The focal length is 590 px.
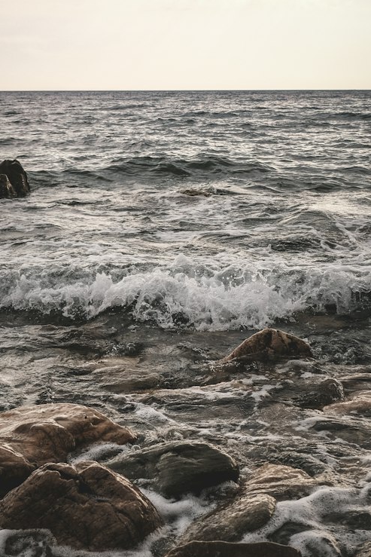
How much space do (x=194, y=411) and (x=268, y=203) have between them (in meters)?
8.74

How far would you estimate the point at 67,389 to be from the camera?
5.04 meters

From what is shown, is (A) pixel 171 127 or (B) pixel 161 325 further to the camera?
(A) pixel 171 127

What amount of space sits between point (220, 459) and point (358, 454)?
97cm

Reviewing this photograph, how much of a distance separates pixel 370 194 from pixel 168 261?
6.83 meters

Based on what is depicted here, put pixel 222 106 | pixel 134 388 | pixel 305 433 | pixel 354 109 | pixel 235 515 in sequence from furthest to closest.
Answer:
pixel 222 106 → pixel 354 109 → pixel 134 388 → pixel 305 433 → pixel 235 515

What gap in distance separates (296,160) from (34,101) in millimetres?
60118

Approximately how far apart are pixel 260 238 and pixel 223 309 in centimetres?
326

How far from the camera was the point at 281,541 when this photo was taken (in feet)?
10.1

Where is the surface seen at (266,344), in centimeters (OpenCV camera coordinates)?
(75, 62, 560)

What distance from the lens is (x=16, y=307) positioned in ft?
23.7

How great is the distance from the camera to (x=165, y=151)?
20113mm

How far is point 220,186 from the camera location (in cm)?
1470

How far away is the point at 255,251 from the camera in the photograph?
905 centimetres

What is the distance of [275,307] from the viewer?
6.96 m

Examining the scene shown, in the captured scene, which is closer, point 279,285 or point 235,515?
point 235,515

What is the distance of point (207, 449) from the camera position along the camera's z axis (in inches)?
150

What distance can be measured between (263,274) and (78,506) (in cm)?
490

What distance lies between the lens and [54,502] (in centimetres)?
324

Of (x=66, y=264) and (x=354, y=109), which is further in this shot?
(x=354, y=109)

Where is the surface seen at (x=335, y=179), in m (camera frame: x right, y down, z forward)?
(3.81, -2.55, 15.21)

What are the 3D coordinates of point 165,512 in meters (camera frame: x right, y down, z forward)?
(-0.11, 1.33, 3.38)

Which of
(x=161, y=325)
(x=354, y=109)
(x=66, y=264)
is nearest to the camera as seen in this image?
(x=161, y=325)
